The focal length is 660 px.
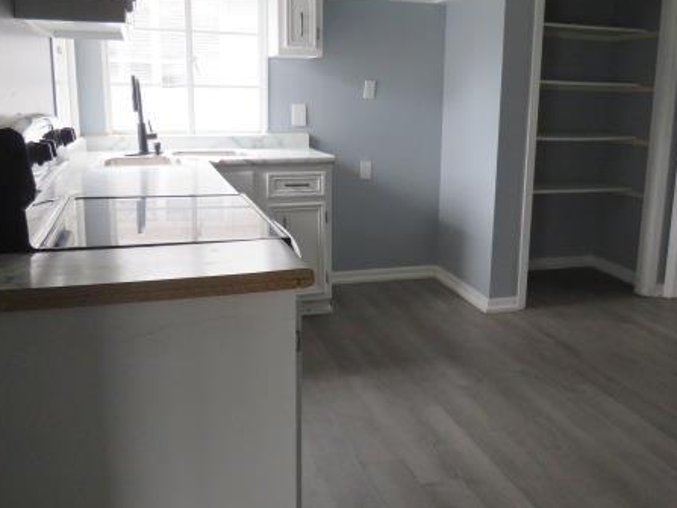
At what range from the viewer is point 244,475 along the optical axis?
1.44 m

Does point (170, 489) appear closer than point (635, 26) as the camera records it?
Yes

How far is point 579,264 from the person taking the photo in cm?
501

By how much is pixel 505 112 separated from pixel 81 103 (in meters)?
2.43

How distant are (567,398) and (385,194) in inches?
82.0

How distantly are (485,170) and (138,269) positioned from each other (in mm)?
2886

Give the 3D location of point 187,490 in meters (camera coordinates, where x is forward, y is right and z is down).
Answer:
(1.42, -0.31, 0.49)

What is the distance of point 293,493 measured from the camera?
1.48 meters

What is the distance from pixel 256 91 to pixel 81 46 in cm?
103

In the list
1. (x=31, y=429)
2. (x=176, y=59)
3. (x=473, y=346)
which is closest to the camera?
(x=31, y=429)

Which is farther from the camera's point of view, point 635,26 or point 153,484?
point 635,26

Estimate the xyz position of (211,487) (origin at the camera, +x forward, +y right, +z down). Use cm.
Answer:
(143, -26, 49)

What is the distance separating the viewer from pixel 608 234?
4877 millimetres

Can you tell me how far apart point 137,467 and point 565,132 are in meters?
4.09

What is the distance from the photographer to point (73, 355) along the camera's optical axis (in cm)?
131

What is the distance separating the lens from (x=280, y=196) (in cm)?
372

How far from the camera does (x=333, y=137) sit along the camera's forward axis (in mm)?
4337

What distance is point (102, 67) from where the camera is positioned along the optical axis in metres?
3.88

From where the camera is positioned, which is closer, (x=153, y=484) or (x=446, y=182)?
(x=153, y=484)

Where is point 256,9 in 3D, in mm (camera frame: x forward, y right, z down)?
(4143, -509, -1529)

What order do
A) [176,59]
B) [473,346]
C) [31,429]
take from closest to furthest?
[31,429]
[473,346]
[176,59]

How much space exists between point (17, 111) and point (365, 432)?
162cm

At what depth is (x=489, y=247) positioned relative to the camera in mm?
3899
